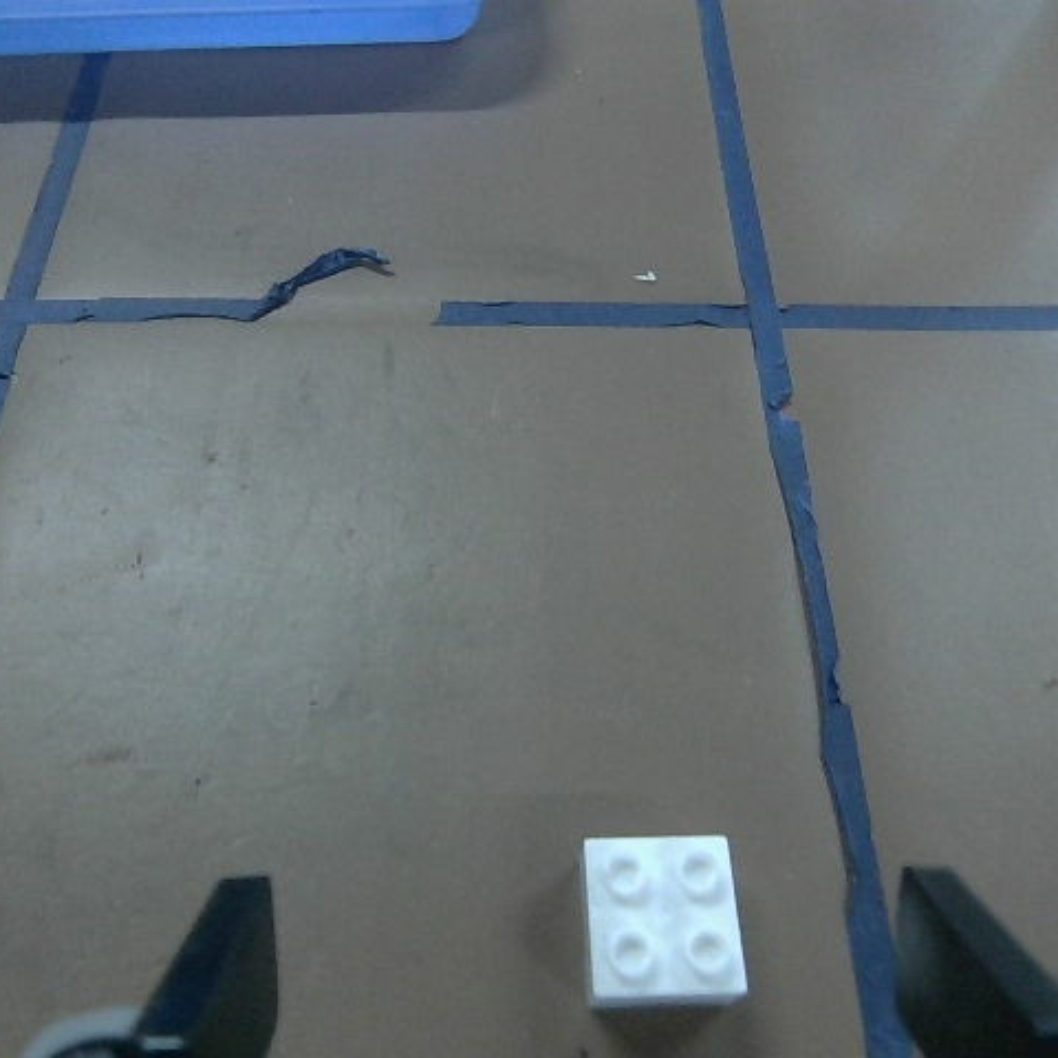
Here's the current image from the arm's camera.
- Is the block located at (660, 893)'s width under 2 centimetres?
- no
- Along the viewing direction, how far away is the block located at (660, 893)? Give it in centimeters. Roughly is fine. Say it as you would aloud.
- twenty-two centimetres
